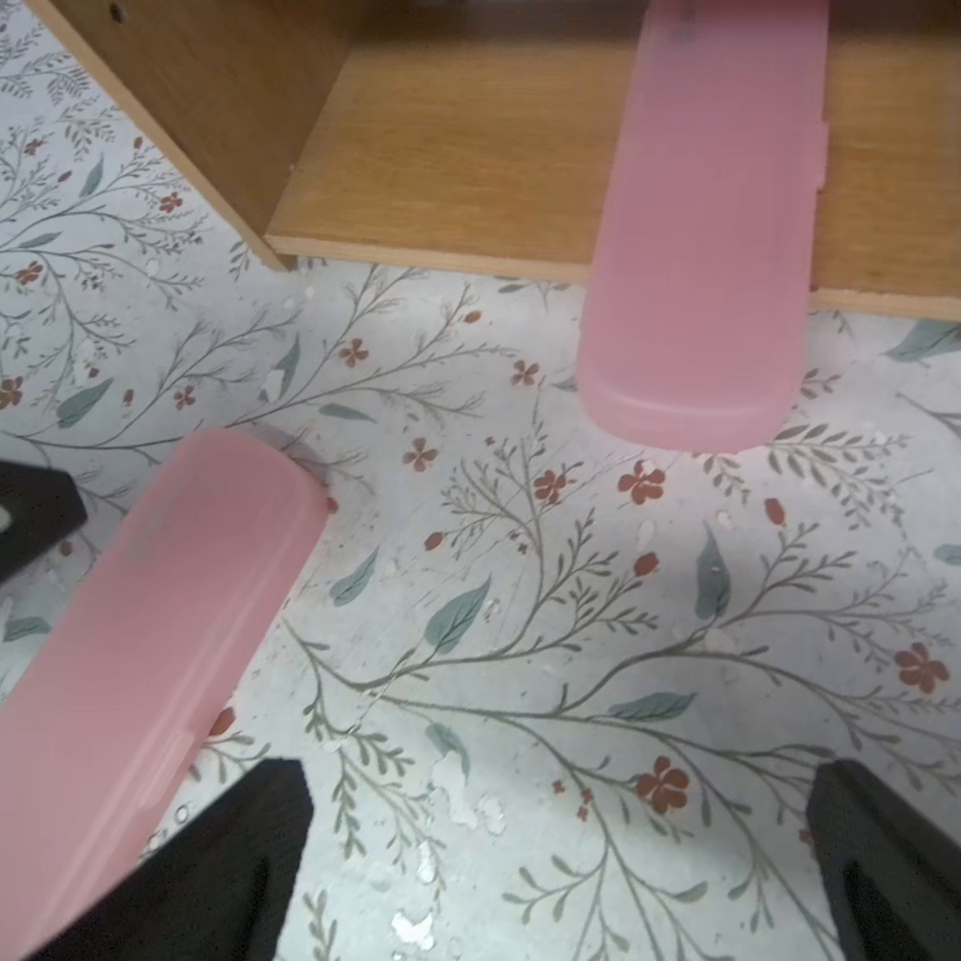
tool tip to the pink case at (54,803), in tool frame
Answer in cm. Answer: 18.1 cm left, 9.5 cm down, 6.4 cm forward
